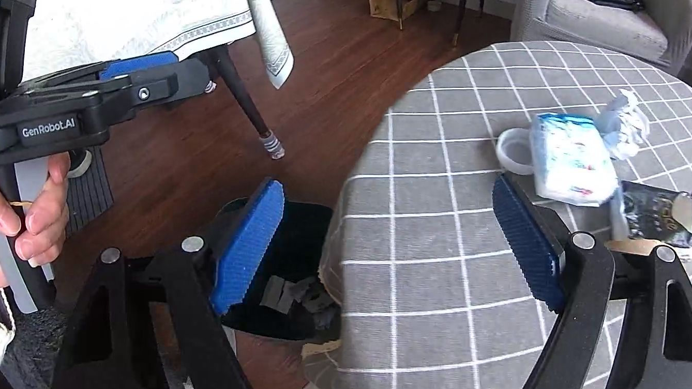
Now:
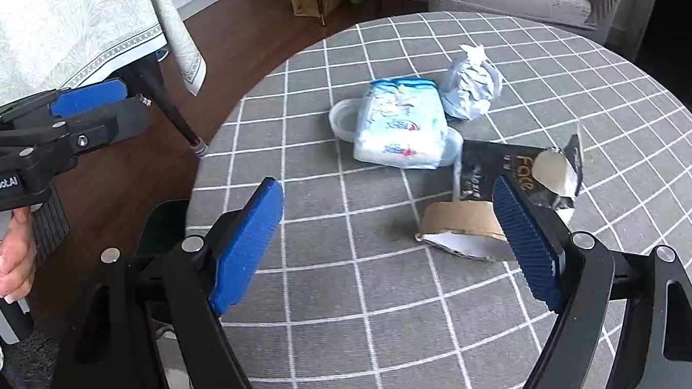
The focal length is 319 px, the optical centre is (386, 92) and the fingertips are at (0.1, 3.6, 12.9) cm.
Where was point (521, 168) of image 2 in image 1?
[664, 210]
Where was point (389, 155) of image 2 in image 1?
[570, 193]
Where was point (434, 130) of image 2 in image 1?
[606, 171]
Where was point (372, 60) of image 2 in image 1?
[517, 86]
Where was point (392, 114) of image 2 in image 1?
[570, 152]
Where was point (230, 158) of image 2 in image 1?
[388, 182]
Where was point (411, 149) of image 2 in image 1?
[589, 189]
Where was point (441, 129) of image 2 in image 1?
[611, 171]
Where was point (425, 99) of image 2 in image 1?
[592, 139]
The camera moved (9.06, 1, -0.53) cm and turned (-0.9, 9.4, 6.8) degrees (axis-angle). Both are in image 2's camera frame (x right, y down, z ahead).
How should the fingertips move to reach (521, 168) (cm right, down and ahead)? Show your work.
Same point in image 1: (664, 210)
Lens distortion: too large to triangulate
Depth by eye ≈ 18.1 cm
Right of the camera ≈ 8.3 cm
Down from the camera ≈ 4.8 cm
Offset = (right, down, depth) - fingertips = (8.3, 4.8, 18.1) - (0.1, 3.6, 12.9) = (8.2, 1.2, 5.2) cm
Between the fingers? no
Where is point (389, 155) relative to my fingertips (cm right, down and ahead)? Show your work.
Same point in image 1: (570, 193)
Lens distortion: too large to triangulate
Depth by eye ≈ 19.0 cm
Right of the camera = (x - centre x) · depth / focal length = (389 - 386) · 19.0 / 319 = 0.2 cm
Down from the camera = (y - centre y) · depth / focal length = (155 - 92) · 19.0 / 319 = 3.8 cm
Offset = (right, down, depth) - fingertips = (0.2, 3.8, 19.0) - (0.1, 3.6, 12.9) = (0.1, 0.2, 6.1) cm
Between the fingers? no
